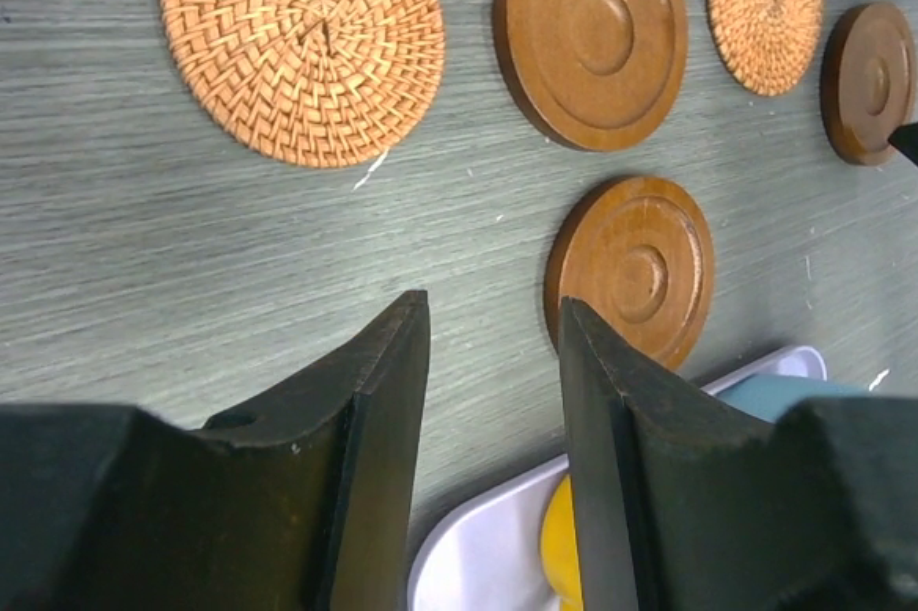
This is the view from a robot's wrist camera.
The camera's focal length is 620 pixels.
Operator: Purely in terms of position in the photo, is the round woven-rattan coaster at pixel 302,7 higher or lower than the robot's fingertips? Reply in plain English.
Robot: In the photo, the round woven-rattan coaster at pixel 302,7 appears higher than the robot's fingertips.
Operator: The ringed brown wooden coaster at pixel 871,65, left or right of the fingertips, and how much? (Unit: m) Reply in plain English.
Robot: The arm's lateral step to align the jaws with the ringed brown wooden coaster at pixel 871,65 is 0.252 m to the right.
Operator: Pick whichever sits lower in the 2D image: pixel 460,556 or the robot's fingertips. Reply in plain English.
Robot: In the 2D image, pixel 460,556 appears lower than the robot's fingertips.
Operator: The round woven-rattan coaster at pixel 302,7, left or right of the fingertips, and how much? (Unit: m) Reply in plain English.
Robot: The arm's lateral step to align the jaws with the round woven-rattan coaster at pixel 302,7 is 0.065 m to the left.
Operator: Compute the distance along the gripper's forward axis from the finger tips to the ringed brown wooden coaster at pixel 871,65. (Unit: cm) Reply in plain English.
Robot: Along the tool axis, the ringed brown wooden coaster at pixel 871,65 sits beyond the tool tip by 27.1 cm.
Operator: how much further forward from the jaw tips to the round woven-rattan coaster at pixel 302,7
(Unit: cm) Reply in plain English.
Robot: The approach depth from the fingertips to the round woven-rattan coaster at pixel 302,7 is about 10.9 cm.
